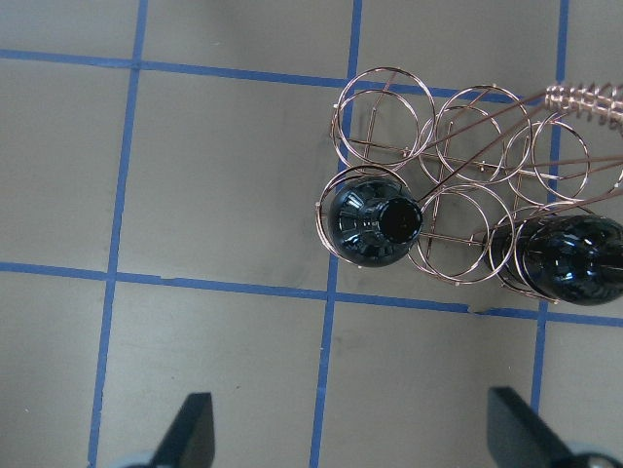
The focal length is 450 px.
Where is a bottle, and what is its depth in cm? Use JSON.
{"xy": [375, 214], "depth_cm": 25.8}
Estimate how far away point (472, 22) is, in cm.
50.9
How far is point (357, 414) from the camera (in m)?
0.497
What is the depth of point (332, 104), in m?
0.506
